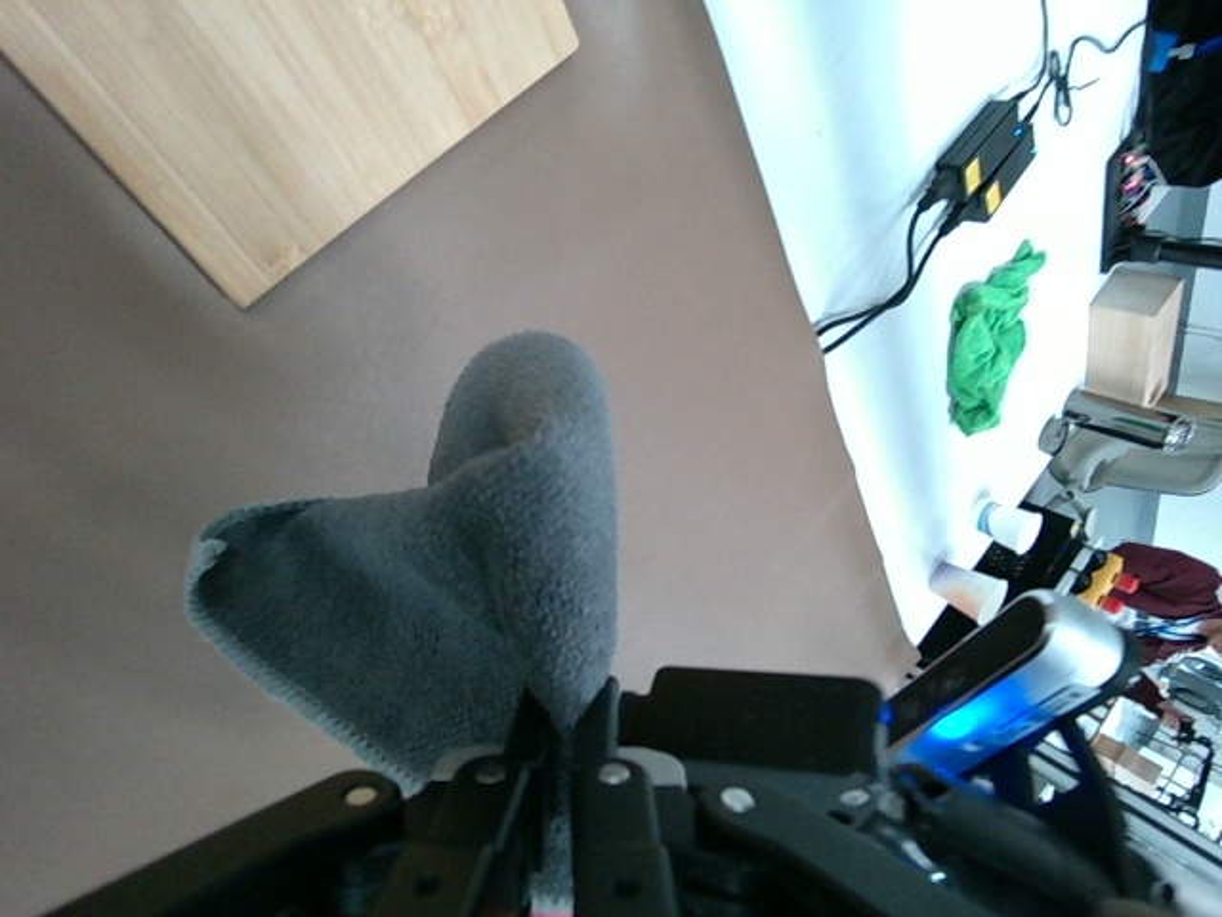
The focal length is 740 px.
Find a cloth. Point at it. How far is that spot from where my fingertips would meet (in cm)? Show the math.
Where the fingertips would meet: pixel (570, 746), depth: about 16.4 cm
Cloth: pixel (986, 325), depth: about 91.2 cm
Ahead = object depth - fingertip depth = 91.2 - 16.4 = 74.8 cm
Right of the fingertips: about 46.8 cm
Down from the fingertips: about -23.7 cm
Distance = sqrt(ahead^2 + right^2 + down^2) = sqrt(74.8^2 + 46.8^2 + (-23.7)^2) = 91.4 cm
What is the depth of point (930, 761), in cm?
27.8
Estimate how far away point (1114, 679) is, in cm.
25.3
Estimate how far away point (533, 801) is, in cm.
12.5
